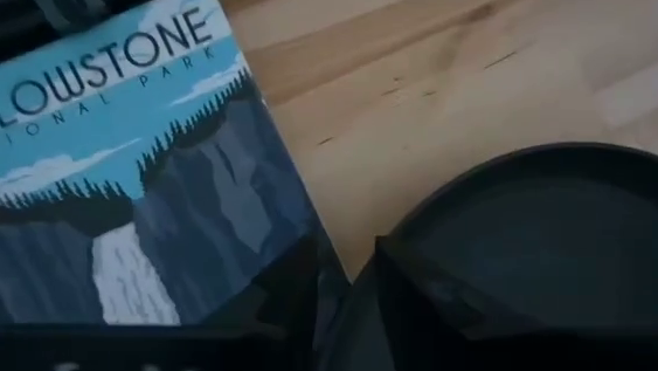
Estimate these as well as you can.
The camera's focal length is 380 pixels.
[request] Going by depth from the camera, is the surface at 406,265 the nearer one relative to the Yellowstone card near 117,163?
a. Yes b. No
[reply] a. Yes
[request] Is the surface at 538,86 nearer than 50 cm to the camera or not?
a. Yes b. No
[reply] a. Yes
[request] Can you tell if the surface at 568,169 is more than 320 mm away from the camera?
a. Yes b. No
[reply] b. No
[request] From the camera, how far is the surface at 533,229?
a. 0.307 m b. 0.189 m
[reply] b. 0.189 m
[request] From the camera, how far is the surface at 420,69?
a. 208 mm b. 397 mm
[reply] a. 208 mm
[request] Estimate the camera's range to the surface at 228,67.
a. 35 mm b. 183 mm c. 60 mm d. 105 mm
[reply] b. 183 mm
